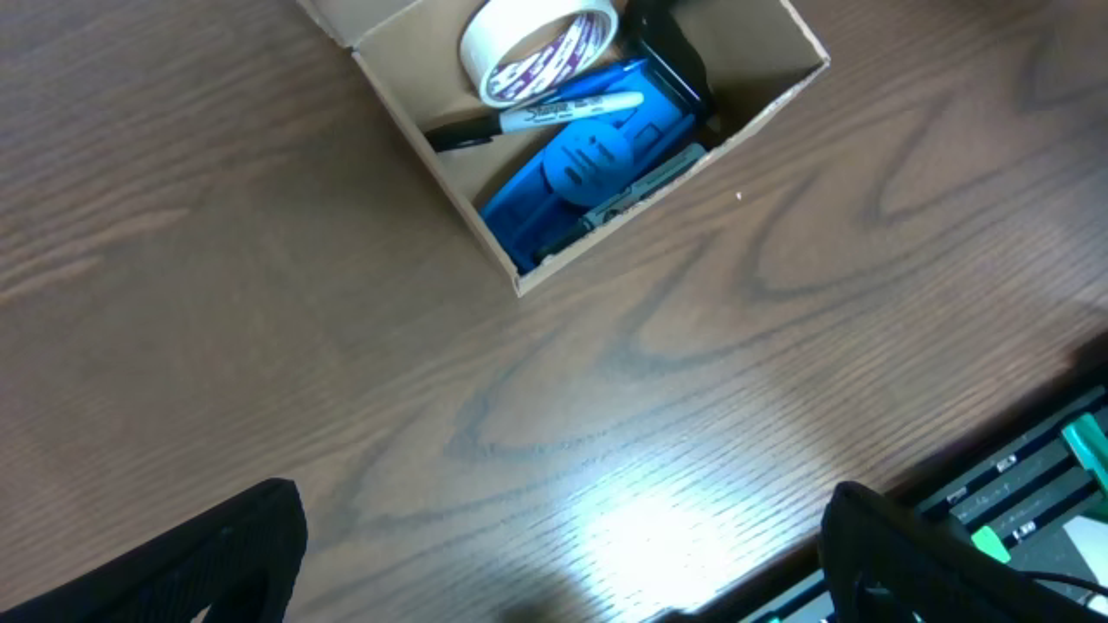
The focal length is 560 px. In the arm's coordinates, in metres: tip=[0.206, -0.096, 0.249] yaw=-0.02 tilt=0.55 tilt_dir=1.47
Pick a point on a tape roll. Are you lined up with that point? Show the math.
Tape roll: at (532, 70)
Spot straight below the gripper: (535, 405)
Offset right in the picture ≈ -0.006 m
Offset up in the picture ≈ 0.198 m
Picture right, in the arm's axes = (cos(yaw), sin(yaw)) = (cos(-0.02), sin(-0.02)) = (1.000, -0.020)
Picture up, in the arm's axes = (-sin(yaw), cos(yaw)) = (0.020, 1.000)
Move = offset right * picture right + offset up * picture up = -0.006 * (1.000, -0.020) + 0.198 * (0.020, 1.000) = (-0.002, 0.198) m
Goal = tip + move = (0.206, -0.096) + (-0.002, 0.198) = (0.204, 0.102) m
Length of the move = sqrt((-0.002)^2 + 0.198^2) = 0.198 m
Lined up (within 0.02 m)? 0.198 >= 0.02, so no
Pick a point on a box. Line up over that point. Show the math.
Box: at (759, 49)
Spot straight below the gripper: (535, 405)
Offset right in the picture ≈ 0.118 m
Offset up in the picture ≈ 0.199 m
Picture right, in the arm's axes = (cos(yaw), sin(yaw)) = (cos(-0.02), sin(-0.02)) = (1.000, -0.020)
Picture up, in the arm's axes = (-sin(yaw), cos(yaw)) = (0.020, 1.000)
Move = offset right * picture right + offset up * picture up = 0.118 * (1.000, -0.020) + 0.199 * (0.020, 1.000) = (0.122, 0.197) m
Goal = tip + move = (0.206, -0.096) + (0.122, 0.197) = (0.328, 0.101) m
Length of the move = sqrt(0.122^2 + 0.197^2) = 0.232 m
Lined up already (within 0.02 m)? 0.232 >= 0.02, so no
